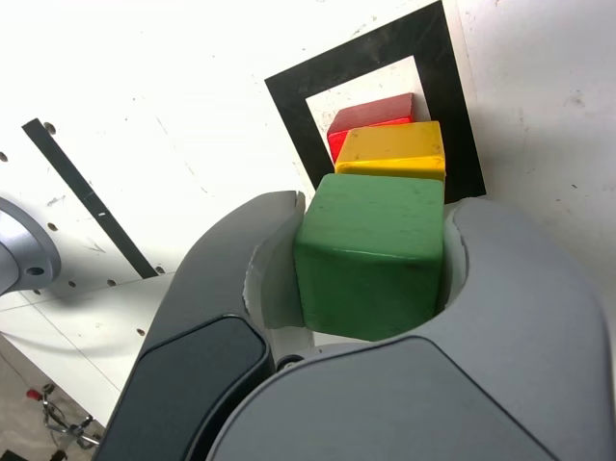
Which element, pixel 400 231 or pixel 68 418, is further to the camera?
pixel 68 418

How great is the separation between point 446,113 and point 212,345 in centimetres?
18.0

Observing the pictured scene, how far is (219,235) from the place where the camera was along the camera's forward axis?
96mm

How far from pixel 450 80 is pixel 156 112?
6.94 inches

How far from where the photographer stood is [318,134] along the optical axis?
22.3cm

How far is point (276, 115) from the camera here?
222 mm

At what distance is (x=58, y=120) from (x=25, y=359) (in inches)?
98.91

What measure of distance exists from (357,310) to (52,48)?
9.95 inches

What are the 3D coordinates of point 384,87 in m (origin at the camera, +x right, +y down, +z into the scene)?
(0.040, -0.076, 0.199)

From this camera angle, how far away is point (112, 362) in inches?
17.24

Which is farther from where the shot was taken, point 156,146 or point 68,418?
point 68,418

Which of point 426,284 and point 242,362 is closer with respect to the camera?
point 242,362

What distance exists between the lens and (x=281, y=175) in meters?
0.24

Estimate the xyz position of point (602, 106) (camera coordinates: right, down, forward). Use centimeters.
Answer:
(14.2, -6.0, 18.1)

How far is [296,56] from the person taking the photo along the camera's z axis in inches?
7.91

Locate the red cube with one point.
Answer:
[371, 121]

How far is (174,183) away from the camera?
26.8 centimetres

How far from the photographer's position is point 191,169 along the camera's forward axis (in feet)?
0.85
